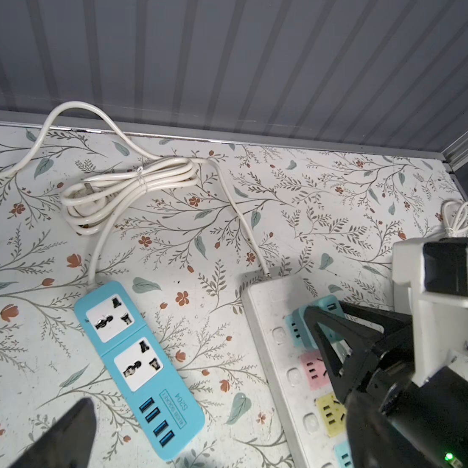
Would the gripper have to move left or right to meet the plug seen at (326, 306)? From what I can see, right.
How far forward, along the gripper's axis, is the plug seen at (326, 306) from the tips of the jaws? About 161 millimeters.
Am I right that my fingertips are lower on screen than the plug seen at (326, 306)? Yes.
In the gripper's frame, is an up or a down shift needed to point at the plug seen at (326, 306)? It's down in the gripper's frame.
